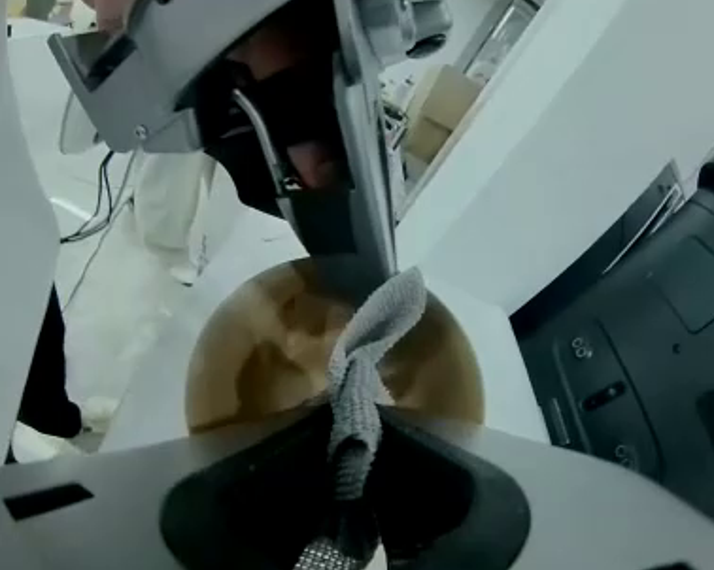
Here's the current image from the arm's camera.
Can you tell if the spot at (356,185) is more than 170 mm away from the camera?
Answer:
nope
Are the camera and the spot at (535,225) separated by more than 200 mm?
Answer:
yep
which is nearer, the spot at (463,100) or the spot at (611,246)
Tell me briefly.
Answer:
The spot at (611,246).
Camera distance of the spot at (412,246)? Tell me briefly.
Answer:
Looks like 514 mm.
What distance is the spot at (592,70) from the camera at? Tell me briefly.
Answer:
Roughly 244 mm.
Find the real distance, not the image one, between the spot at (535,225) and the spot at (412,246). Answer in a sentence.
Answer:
That's roughly 213 mm.
